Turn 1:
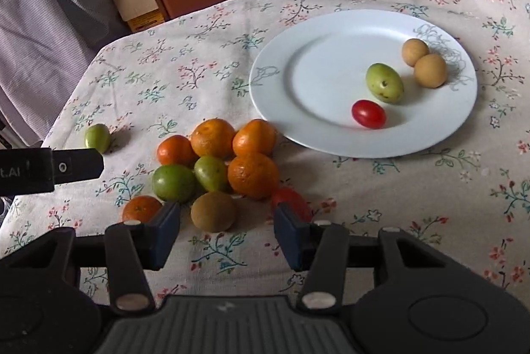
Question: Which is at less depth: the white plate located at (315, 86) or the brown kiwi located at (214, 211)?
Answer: the brown kiwi

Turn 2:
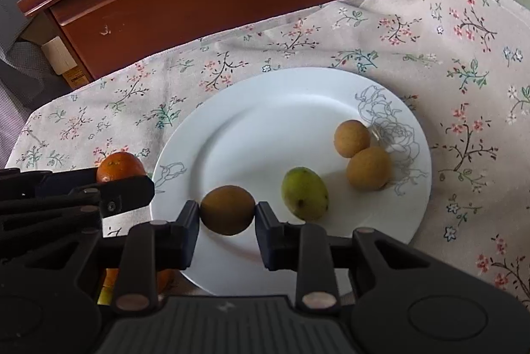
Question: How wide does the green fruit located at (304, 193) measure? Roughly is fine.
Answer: 3 centimetres

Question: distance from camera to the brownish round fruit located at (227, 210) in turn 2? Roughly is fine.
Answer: 13 centimetres

